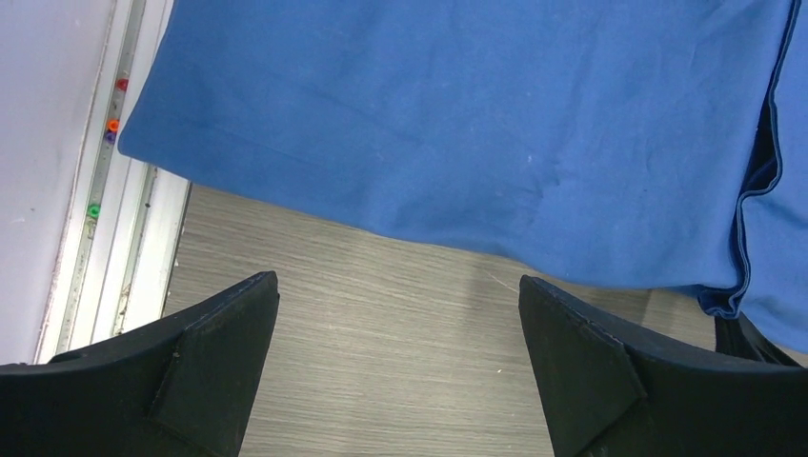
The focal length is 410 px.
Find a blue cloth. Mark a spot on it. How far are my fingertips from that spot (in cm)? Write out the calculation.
Where the fingertips would meet: pixel (396, 280), depth ≈ 14.9 cm
Blue cloth: pixel (520, 129), depth ≈ 32.6 cm
Forward = object depth − fingertip depth = 32.6 − 14.9 = 17.7 cm
Right of the fingertips ≈ 9.5 cm
Down from the fingertips ≈ -9.9 cm
Total distance = √(forward² + right² + down²) = √(17.7² + 9.5² + (-9.9)²) = 22.4 cm
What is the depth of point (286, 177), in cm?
28.7
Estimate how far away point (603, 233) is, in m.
0.330
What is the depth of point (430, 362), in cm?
33.9
